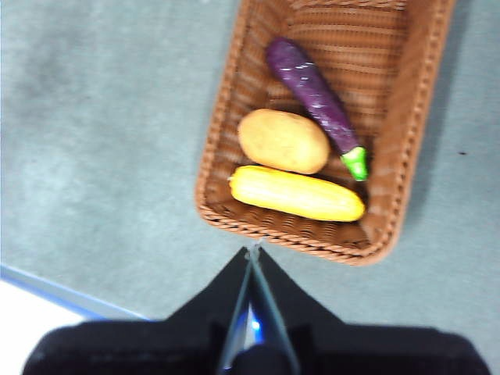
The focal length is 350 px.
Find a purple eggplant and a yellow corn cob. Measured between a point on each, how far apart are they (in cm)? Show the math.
Purple eggplant: at (312, 89), depth ≈ 33.5 cm
Yellow corn cob: at (297, 194), depth ≈ 33.2 cm
Difference in the image plane ≈ 10.1 cm
Depth difference = 33.5 - 33.2 = 0.3 cm
Straight-line distance = √(difference in the image plane² + depth difference²) = √(10.1² + 0.3²) = 10.1 cm
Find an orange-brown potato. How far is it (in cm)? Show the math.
Position in the image: (283, 141)
Opposite edges: (236, 130), (330, 151)
Apparent span = √((330 - 236)² + (151 - 130)²) = 96 px
True span ≈ 9.2 cm
Distance from the camera = focal length · true span / apparent span = 350 · 9.2 / 96 = 33.5 cm
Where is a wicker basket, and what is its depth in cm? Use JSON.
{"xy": [406, 117], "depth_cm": 30.4}
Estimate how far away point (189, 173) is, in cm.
42.6
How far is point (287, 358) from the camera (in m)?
0.072
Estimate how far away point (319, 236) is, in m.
0.323
